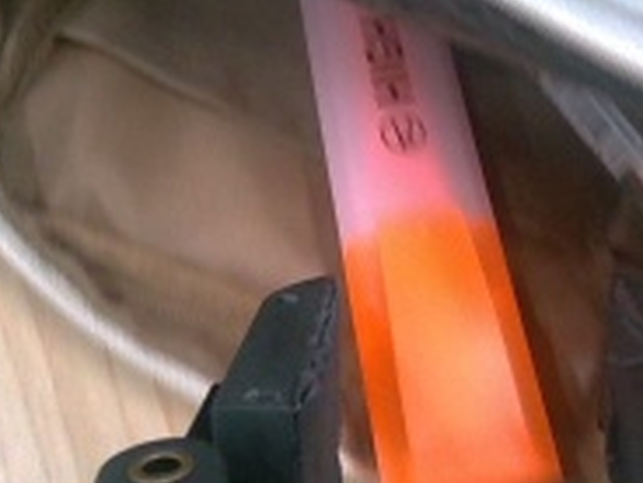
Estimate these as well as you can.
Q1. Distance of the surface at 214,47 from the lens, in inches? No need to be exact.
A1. About 6 inches

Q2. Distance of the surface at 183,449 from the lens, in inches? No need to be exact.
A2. About 3 inches

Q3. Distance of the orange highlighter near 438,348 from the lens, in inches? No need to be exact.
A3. About 4 inches

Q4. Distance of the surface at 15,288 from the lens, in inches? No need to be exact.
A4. About 5 inches

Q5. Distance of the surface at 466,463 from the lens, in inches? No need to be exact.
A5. About 4 inches

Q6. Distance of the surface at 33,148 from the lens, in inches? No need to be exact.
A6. About 6 inches

